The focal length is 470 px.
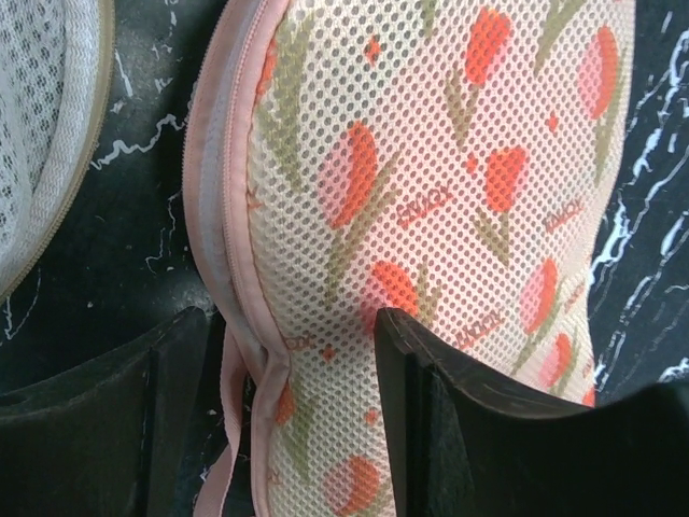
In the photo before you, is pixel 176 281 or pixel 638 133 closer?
pixel 176 281

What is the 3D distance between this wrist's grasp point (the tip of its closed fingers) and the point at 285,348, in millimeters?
10

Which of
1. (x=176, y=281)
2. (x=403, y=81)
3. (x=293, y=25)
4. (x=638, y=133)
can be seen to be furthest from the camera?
(x=638, y=133)

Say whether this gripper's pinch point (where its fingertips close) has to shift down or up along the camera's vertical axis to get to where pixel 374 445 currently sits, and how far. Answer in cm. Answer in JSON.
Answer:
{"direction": "down", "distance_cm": 4.9}

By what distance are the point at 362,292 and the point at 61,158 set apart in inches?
3.77

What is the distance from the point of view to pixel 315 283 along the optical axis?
0.14 meters

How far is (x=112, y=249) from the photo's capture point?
0.15 metres

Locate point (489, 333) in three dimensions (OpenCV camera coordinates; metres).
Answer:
(0.053, 0.028, 0.176)

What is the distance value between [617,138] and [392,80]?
0.11 m

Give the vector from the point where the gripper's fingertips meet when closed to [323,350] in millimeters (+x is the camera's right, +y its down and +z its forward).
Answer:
(11, 11, 4)

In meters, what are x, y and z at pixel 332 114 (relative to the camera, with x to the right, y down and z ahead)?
(-0.004, -0.038, 0.125)

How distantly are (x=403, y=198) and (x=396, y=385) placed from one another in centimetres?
5.8

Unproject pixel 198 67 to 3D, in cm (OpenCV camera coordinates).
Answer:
(-4.8, -6.3, 15.0)

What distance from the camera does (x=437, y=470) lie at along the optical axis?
0.269 feet

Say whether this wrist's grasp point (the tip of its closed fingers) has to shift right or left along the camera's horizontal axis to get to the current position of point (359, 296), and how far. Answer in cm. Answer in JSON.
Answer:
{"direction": "right", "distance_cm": 2.2}

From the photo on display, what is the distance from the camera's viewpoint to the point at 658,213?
29.9 cm

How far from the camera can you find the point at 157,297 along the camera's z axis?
0.17m

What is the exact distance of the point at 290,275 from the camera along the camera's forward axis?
137 millimetres

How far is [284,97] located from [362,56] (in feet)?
0.08

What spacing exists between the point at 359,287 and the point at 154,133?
8.3cm

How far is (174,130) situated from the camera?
152mm

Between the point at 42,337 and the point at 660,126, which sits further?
the point at 660,126

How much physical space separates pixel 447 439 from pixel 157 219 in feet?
0.40

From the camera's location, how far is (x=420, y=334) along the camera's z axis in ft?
0.38

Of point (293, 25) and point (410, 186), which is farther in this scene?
point (410, 186)

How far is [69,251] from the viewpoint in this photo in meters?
0.15

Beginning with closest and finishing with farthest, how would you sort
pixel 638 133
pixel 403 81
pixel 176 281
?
pixel 403 81, pixel 176 281, pixel 638 133
